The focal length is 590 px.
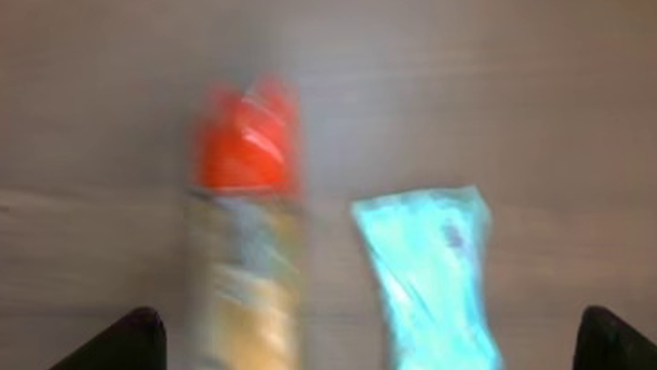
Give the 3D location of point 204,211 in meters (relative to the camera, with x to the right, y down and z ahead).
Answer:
(-0.075, 0.015, 0.364)

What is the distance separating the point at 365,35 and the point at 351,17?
0.016m

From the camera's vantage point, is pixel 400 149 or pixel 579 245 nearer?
pixel 400 149

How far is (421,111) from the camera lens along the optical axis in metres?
0.413

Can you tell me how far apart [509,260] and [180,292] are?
0.231m

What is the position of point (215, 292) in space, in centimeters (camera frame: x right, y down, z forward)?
(-6.6, 6.3, 35.9)

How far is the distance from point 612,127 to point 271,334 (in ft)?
0.968

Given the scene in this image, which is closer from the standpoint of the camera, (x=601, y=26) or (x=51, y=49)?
(x=51, y=49)

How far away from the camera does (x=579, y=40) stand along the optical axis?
16.94 inches

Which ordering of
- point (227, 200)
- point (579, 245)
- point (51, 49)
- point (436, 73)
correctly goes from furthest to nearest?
point (579, 245) → point (436, 73) → point (51, 49) → point (227, 200)

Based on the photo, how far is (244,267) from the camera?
14.00 inches

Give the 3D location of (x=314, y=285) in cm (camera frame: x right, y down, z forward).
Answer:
(-0.9, 6.7, 40.8)

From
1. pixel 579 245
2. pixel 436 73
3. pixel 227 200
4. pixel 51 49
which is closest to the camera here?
pixel 227 200

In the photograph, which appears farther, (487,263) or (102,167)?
(487,263)

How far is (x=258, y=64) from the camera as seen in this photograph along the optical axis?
1.287ft

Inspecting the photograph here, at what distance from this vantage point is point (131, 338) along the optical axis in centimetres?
8.5

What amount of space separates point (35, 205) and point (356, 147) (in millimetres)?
207

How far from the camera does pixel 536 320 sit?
0.438 m

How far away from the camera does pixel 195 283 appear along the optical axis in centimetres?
39.5

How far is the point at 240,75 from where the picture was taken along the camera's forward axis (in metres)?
0.391

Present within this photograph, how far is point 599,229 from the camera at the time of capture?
442mm

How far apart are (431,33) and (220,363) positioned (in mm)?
257

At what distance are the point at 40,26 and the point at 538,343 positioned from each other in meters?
0.405
